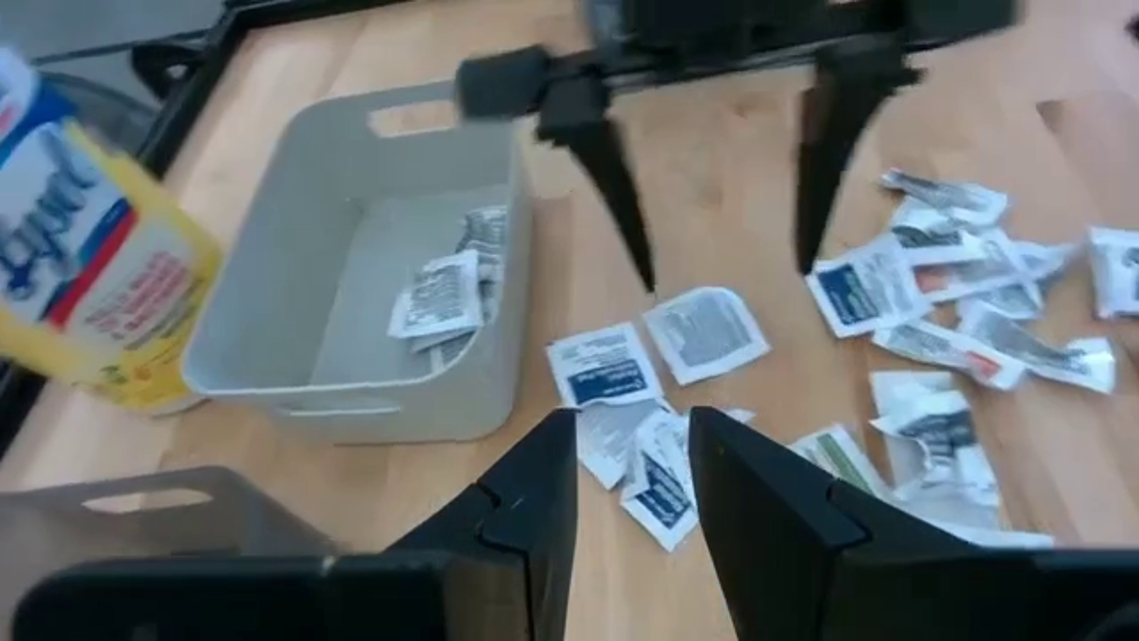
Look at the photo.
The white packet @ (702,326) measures 0.050 m across.
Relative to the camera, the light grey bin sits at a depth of 0.391 m.
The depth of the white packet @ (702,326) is 0.303 m.
